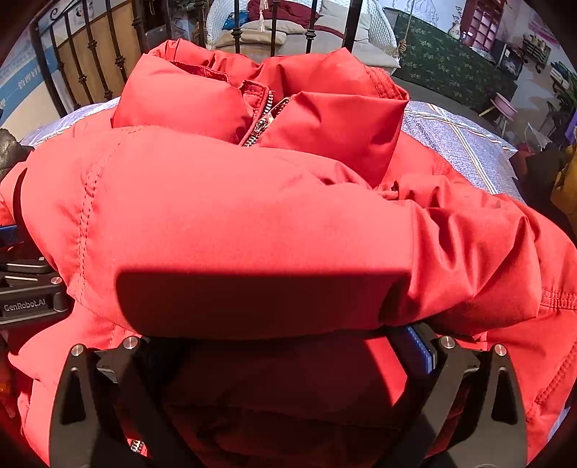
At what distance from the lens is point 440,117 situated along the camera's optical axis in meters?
0.263

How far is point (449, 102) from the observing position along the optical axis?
156.3cm

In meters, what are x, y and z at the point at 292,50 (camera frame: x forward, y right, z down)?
(0.853, 0.025, -0.943)

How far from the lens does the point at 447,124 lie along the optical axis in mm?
254

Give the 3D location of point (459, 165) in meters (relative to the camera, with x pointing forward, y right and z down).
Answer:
(0.213, 0.223, -0.088)

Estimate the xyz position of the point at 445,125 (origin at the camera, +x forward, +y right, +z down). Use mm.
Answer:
(252, 247, -170)

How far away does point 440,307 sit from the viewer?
6.7cm

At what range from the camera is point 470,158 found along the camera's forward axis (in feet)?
0.730

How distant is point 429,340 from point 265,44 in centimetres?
123.9

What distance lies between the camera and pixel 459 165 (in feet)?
0.699

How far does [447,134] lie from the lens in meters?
0.242

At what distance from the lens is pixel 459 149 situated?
0.230 metres

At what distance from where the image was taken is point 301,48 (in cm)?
86.7
